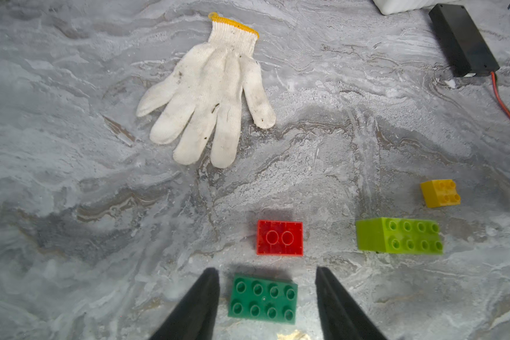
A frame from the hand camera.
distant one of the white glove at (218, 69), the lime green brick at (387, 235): The white glove
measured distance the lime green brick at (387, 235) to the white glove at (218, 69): 274 mm
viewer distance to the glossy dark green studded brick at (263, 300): 187 mm
